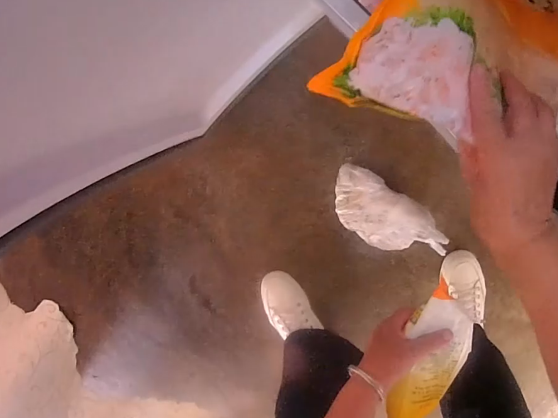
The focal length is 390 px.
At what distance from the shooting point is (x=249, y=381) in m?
0.935

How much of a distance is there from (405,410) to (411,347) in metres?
0.090

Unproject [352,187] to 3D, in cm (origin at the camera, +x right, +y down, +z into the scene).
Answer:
(12.8, -3.7, 67.0)

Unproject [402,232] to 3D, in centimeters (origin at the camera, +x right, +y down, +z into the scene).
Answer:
(22.0, 4.1, 66.7)

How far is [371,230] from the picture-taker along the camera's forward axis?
0.684 meters

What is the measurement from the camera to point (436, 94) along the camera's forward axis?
0.263m

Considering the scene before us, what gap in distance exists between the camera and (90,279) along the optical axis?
0.922 m

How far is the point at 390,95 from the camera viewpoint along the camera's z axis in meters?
0.275

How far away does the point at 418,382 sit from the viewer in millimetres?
430

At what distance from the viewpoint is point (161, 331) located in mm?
943

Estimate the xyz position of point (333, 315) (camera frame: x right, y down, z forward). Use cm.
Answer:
(11.5, 23.0, 80.8)

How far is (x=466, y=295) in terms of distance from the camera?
2.226ft

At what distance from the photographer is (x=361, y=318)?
2.634 ft
